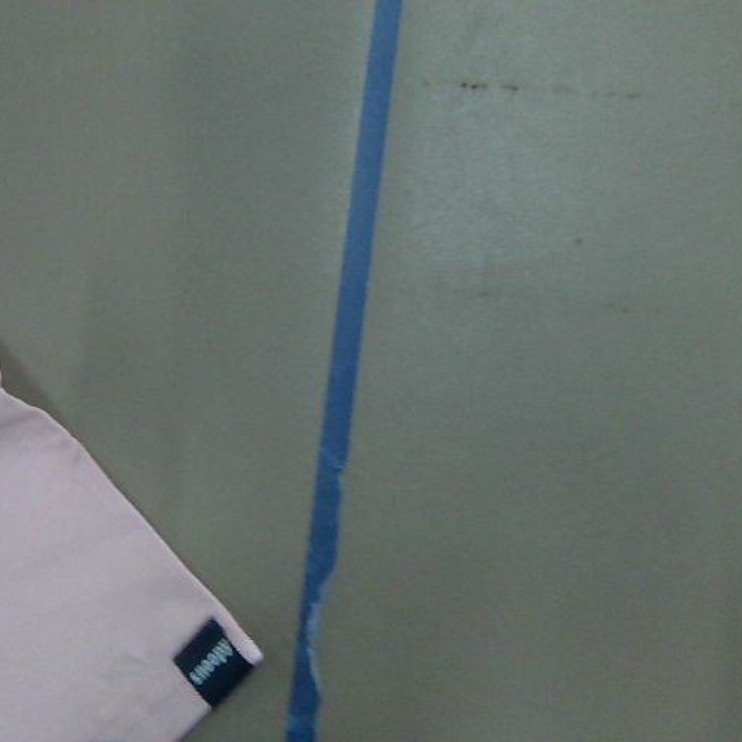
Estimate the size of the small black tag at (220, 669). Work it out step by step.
True span: about 2.0 cm
Opposite edges: (192, 642), (236, 685)
Apparent span = sqrt((236 - 192)^2 + (685 - 642)^2) = 62 px
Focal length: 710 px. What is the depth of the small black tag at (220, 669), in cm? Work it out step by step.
Depth = focal length * true span / apparent span = 710 * 2.0 / 62 = 22.9 cm
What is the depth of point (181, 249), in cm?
26.6
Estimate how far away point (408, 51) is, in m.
0.272
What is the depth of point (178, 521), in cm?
24.7
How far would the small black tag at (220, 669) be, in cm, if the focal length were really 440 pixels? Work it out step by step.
Depth = focal length * true span / apparent span = 440 * 2.0 / 62 = 14.2 cm
